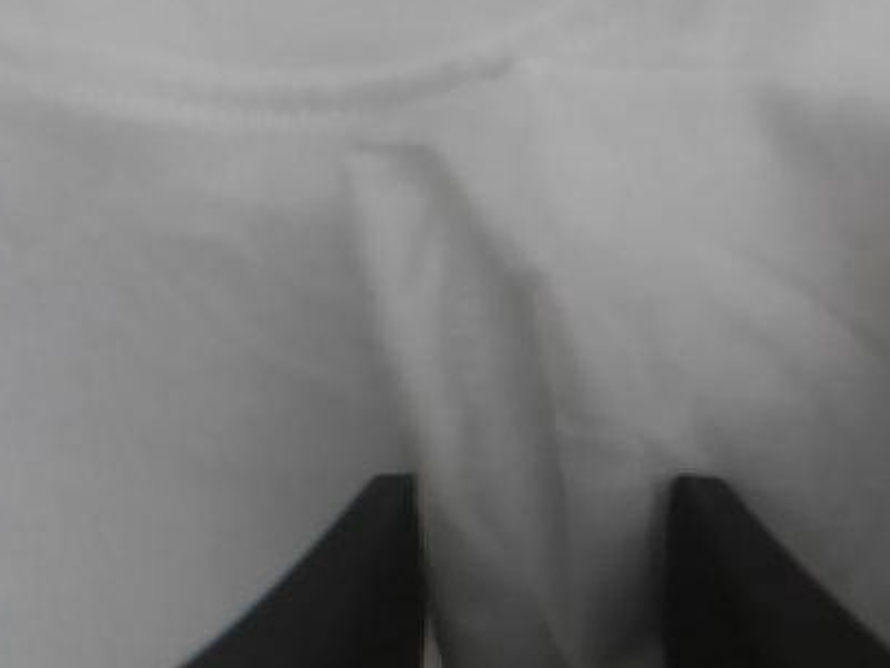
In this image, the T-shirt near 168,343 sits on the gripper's left.
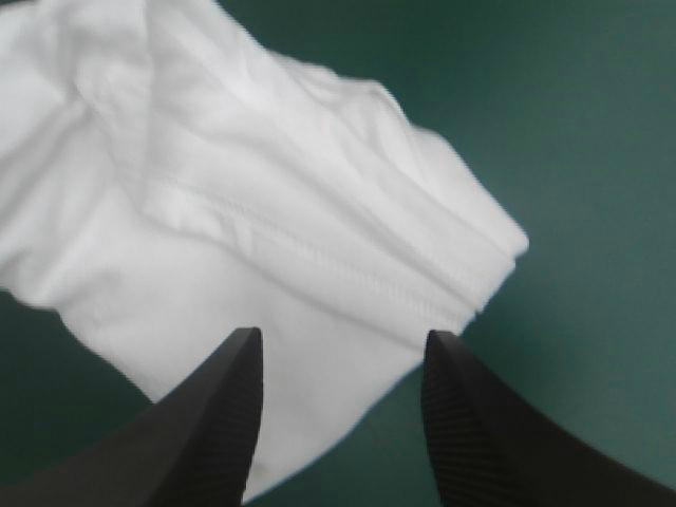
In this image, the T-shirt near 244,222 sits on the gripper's left.
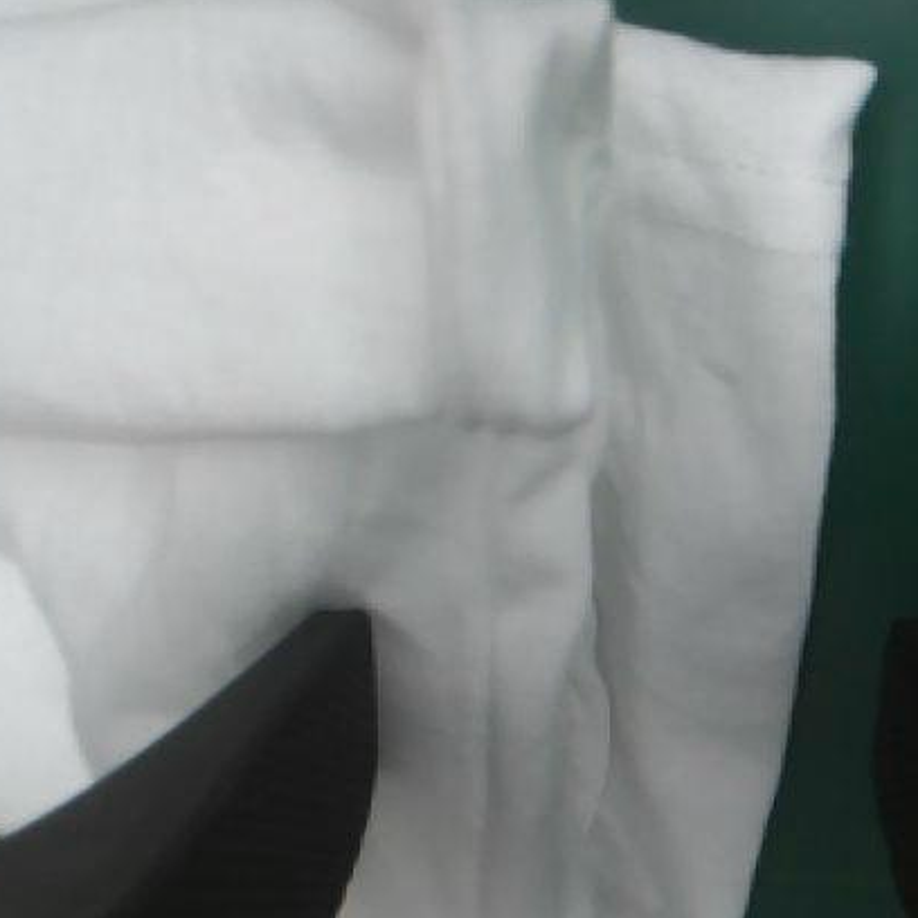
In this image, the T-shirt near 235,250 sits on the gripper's left.
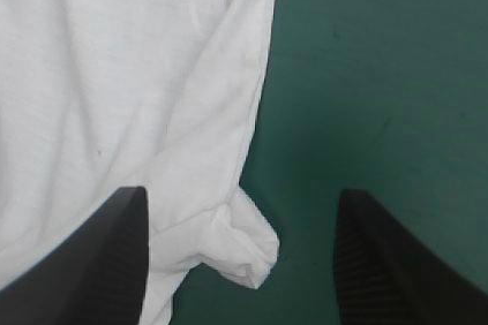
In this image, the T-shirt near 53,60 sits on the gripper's left.
